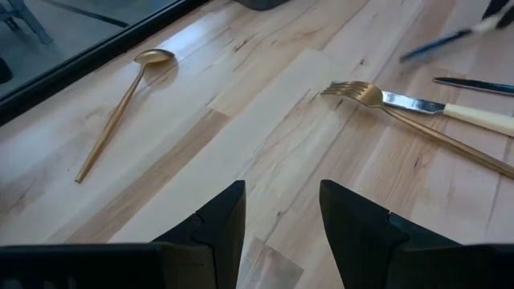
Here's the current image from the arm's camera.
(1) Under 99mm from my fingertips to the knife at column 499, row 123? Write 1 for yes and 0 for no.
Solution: 0
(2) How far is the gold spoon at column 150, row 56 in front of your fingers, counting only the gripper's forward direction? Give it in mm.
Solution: 249mm.
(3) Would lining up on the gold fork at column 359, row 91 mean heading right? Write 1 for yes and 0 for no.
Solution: 1
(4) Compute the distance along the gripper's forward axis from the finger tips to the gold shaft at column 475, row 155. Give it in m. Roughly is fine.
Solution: 0.10m.
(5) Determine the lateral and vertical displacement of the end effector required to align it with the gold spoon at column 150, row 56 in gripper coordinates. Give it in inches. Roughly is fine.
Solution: Left 6in and up 2in.
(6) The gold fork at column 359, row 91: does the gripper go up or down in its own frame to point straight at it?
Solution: Up.
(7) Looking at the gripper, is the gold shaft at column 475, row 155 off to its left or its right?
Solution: Right.
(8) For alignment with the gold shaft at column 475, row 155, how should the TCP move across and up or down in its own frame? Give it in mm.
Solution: Right 165mm and down 22mm.
